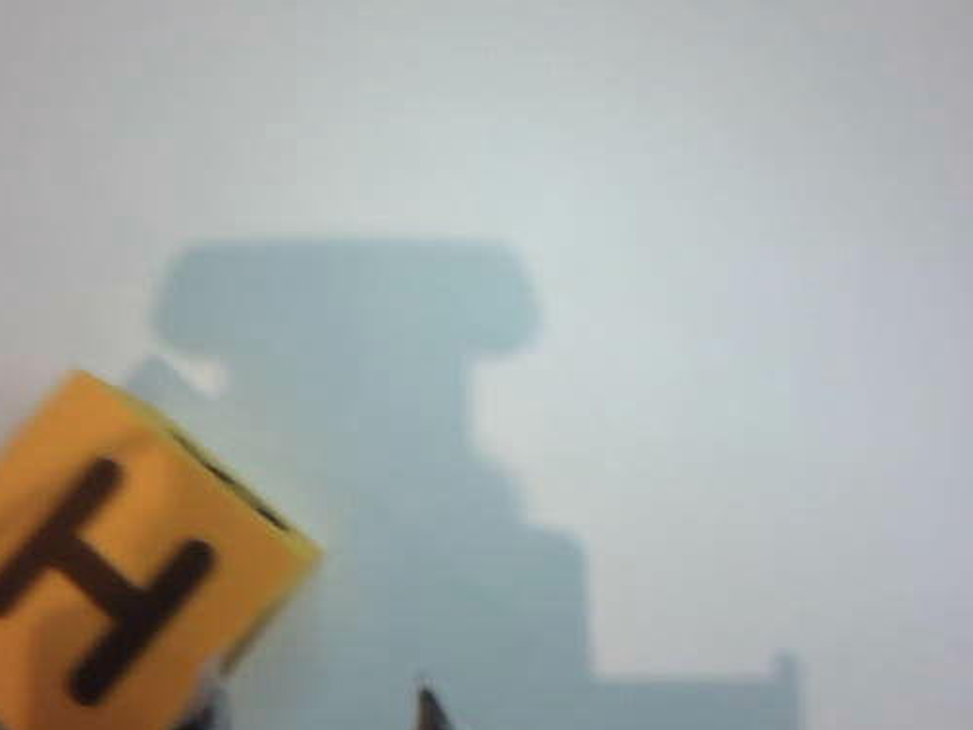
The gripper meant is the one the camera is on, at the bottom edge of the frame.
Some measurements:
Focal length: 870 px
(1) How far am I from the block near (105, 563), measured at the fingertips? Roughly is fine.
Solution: about 6 centimeters
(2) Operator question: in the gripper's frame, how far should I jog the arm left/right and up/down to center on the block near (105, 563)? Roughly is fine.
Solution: left: 4 centimeters, down: 2 centimeters
